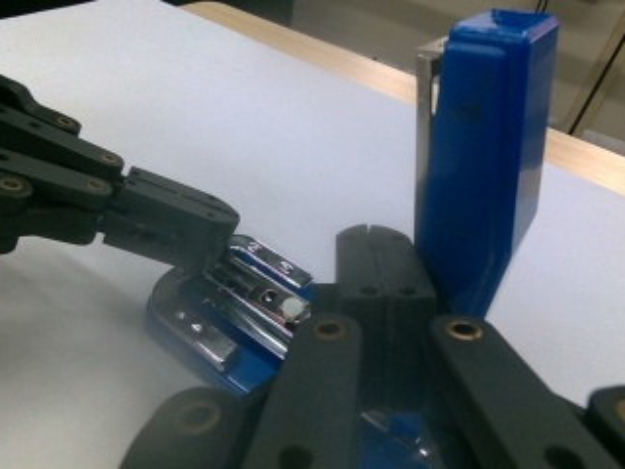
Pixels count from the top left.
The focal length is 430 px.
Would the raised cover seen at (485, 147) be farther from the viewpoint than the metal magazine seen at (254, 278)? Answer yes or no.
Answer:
No.
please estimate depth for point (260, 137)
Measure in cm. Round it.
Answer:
About 28 centimeters from the camera.
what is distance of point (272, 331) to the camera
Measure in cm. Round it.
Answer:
Its depth is about 15 centimeters.
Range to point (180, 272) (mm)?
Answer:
I'd say 173 millimeters.
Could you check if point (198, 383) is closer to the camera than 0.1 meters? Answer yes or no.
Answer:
No.
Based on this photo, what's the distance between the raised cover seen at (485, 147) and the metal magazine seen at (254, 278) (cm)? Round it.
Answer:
It's about 12 centimeters.
